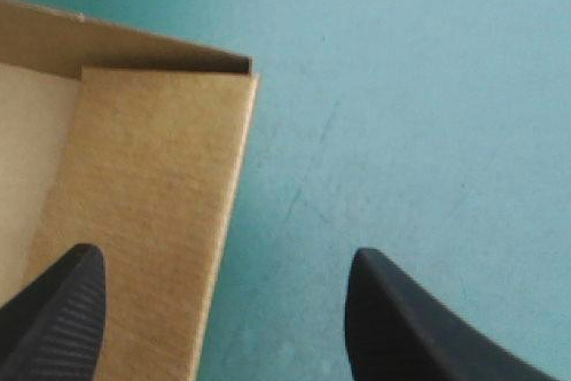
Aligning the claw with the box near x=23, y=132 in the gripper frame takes 10.3 centimetres to the left and 2.8 centimetres down.
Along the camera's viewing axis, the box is 29.4 centimetres out.
